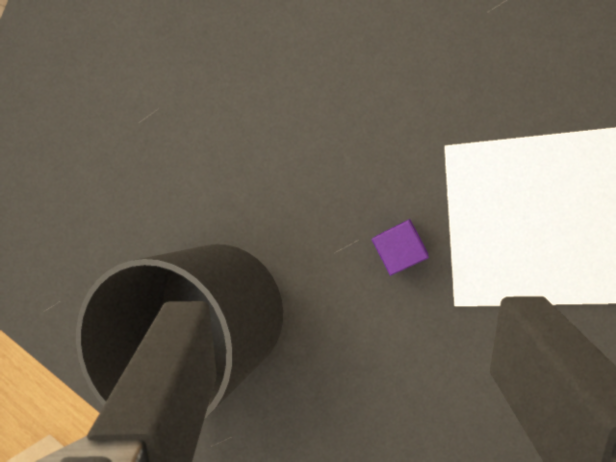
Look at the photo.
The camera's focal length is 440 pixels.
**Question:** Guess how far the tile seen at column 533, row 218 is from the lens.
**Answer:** Roughly 0.251 metres.

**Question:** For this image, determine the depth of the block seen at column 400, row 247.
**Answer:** Roughly 0.249 metres.

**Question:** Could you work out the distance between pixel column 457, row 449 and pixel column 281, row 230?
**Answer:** Roughly 0.174 metres.

